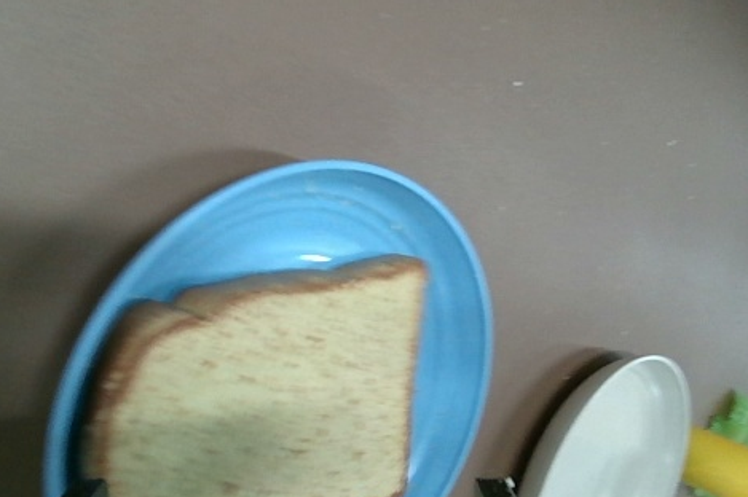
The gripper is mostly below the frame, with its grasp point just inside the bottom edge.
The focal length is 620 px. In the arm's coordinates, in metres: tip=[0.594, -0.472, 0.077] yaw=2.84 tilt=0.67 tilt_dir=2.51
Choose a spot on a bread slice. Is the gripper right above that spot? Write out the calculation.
Bread slice: pixel (251, 418)
Spot straight below the gripper: (192, 400)
Error right in the picture ≈ 0.022 m
Error up in the picture ≈ -0.016 m
Picture right, in the arm's axes = (cos(yaw), sin(yaw)) = (cos(2.84), sin(2.84)) = (-0.955, 0.297)
Picture up, in the arm's axes = (-sin(yaw), cos(yaw)) = (-0.297, -0.955)
Move = error right * picture right + error up * picture up = 0.022 * (-0.955, 0.297) + (-0.016) * (-0.297, -0.955) = (-0.016, 0.022) m
Goal = tip + move = (0.594, -0.472) + (-0.016, 0.022) = (0.578, -0.450) m
Distance to move = sqrt((-0.016)^2 + 0.022^2) = 0.027 m
Lined up (within 0.02 m)? 0.027 >= 0.02, so no
